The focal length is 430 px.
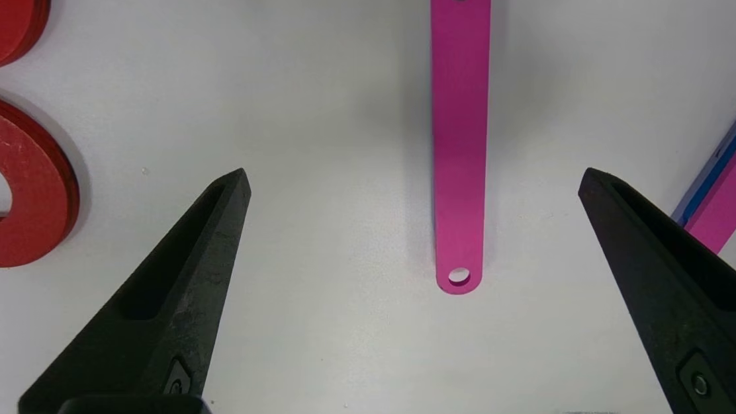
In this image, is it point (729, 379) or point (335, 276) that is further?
point (335, 276)

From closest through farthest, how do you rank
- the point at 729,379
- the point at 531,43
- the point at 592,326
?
the point at 729,379
the point at 531,43
the point at 592,326

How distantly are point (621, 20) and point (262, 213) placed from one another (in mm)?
158

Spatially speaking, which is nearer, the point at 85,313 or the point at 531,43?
the point at 531,43

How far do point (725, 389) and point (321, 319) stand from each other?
161 millimetres

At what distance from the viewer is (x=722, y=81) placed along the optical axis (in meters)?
0.16

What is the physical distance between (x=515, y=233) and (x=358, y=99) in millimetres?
90

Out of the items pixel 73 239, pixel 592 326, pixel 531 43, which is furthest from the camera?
pixel 592 326

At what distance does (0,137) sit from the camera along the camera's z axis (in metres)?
0.16

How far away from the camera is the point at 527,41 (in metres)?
0.15

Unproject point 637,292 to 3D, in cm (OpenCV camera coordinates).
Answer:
(6.0, 1.9, 9.3)

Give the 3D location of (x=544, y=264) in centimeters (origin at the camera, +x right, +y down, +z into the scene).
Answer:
(8.1, 2.7, 19.3)

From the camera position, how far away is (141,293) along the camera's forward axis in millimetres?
81

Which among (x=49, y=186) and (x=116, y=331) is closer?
(x=116, y=331)

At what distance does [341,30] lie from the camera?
15.2cm

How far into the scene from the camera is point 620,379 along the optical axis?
22.4 centimetres

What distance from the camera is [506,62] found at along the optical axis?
0.16 metres

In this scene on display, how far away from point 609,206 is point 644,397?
191 millimetres

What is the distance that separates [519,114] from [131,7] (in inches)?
5.76

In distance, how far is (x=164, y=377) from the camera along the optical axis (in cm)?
7.3

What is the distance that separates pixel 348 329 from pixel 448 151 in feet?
0.33

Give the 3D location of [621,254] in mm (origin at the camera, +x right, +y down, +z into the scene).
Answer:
(60, 11, 99)

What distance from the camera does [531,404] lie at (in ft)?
0.76
